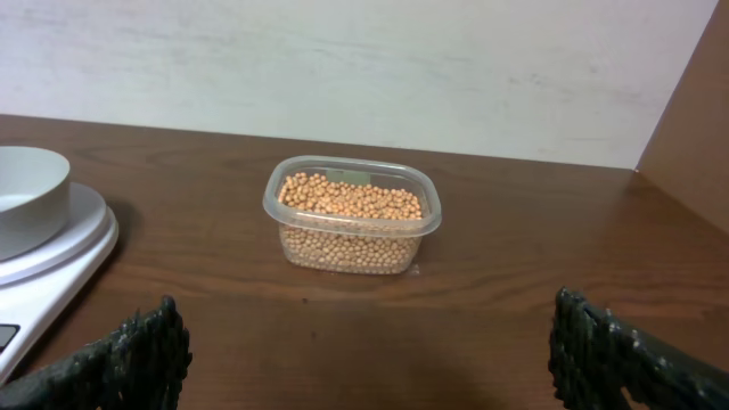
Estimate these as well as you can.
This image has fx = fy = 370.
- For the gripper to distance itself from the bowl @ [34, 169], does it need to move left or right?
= right
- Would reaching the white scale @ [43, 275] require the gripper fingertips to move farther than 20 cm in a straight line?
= yep
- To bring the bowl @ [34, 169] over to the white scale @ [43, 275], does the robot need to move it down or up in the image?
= down
